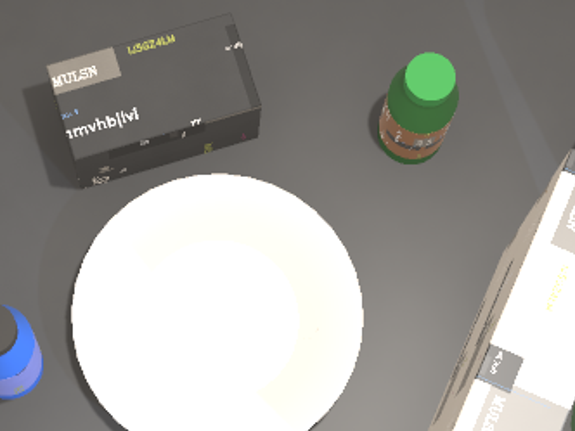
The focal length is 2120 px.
Compute the norm of the vector from the plate @ (217, 317) to the spot at pixel (205, 267).
0.03 metres
What's the depth of the plate @ (217, 317) in this frame?
1.35 metres
I want to know how far the spot at pixel (532, 238) is from the camera.
1.12 metres
